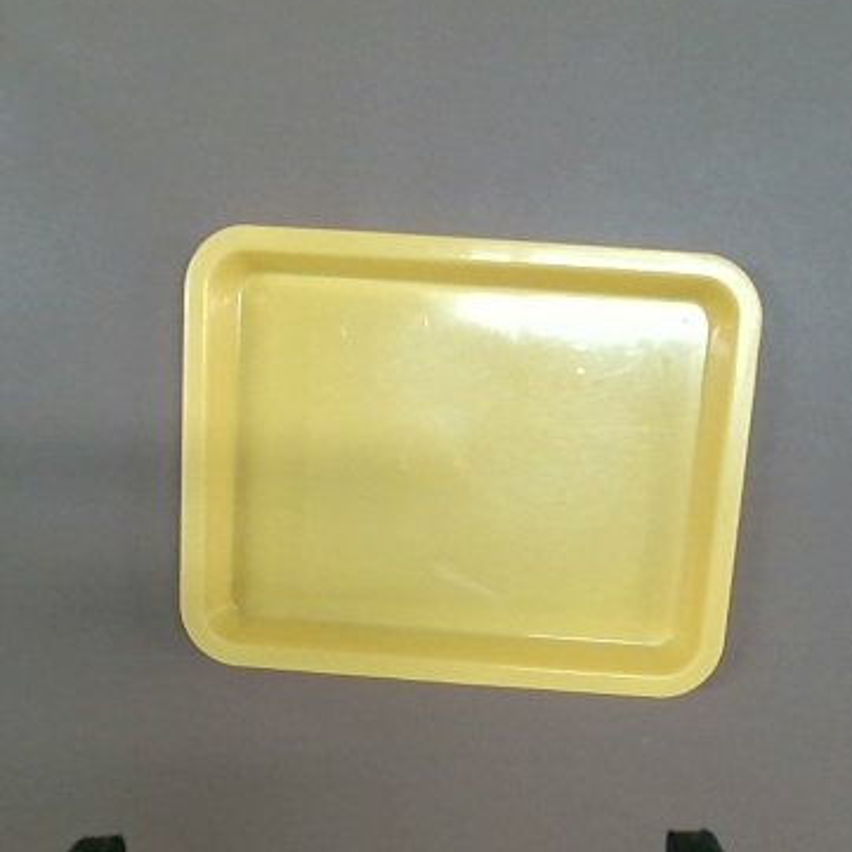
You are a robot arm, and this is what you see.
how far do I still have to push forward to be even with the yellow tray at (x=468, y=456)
About 411 mm.
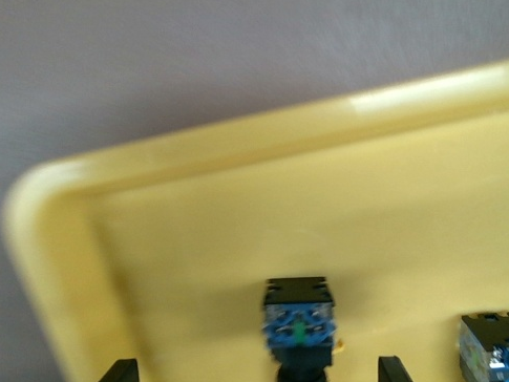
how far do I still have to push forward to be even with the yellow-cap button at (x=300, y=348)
About 38 mm.
